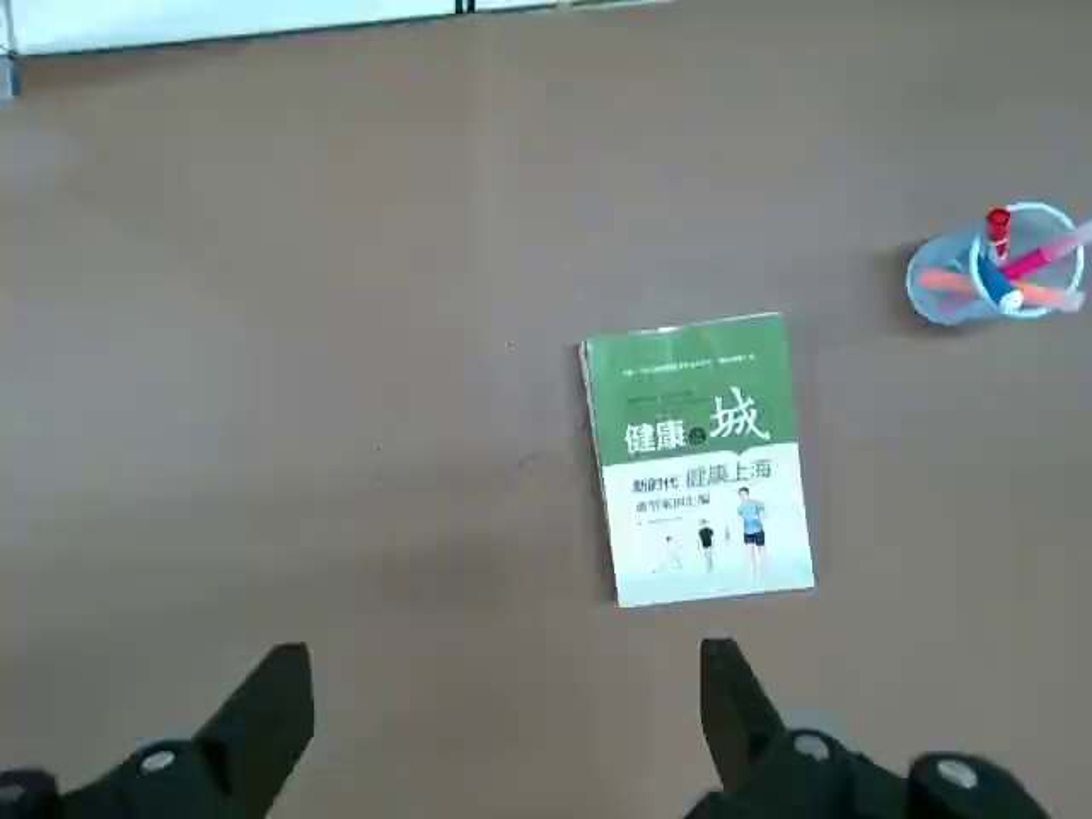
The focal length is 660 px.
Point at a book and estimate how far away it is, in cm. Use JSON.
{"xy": [691, 410], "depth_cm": 57.4}
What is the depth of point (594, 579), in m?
0.620
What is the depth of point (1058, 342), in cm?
61.2
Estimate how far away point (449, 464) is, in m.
0.618
